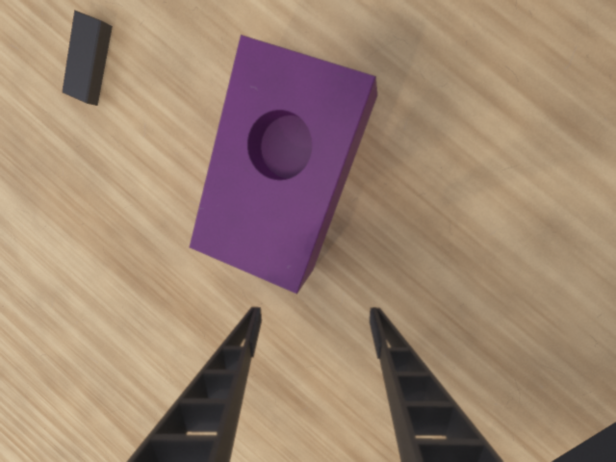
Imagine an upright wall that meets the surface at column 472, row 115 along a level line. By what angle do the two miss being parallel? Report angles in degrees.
90°.
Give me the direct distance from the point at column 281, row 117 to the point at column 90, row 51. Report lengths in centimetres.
13.5 cm.
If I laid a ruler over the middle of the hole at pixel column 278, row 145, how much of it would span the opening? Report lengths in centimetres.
3.3 cm.
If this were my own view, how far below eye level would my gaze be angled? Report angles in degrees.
72°.
